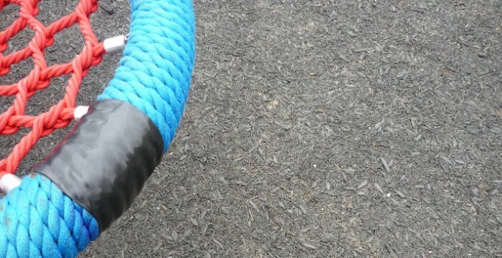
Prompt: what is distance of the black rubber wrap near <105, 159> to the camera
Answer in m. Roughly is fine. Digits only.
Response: 0.85

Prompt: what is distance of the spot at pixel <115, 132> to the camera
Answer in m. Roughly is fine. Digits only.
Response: 0.86

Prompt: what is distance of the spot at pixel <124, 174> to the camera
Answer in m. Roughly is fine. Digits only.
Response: 0.86

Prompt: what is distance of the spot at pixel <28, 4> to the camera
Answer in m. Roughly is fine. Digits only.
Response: 1.10

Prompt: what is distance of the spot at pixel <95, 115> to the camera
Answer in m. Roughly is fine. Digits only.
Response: 0.88

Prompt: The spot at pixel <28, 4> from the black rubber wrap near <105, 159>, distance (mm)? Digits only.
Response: 370

